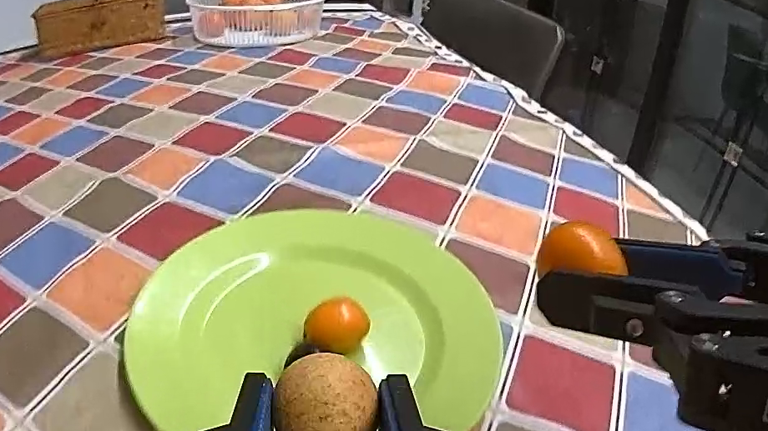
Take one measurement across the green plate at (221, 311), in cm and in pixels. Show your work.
True size ~ 22.2 cm
Edge pixels: (125, 337), (495, 315)
Apparent size = sqrt((495 - 125)**2 + (337 - 315)**2) = 371 px
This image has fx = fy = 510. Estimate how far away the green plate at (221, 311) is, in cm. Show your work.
Distance = focal length * true size / apparent size = 510 * 22.2 / 371 = 30.5 cm
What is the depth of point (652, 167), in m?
1.367
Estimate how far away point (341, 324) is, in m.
0.284
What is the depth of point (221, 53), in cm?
79.1
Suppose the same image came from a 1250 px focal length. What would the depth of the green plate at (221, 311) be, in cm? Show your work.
Distance = focal length * true size / apparent size = 1250 * 22.2 / 371 = 74.8 cm
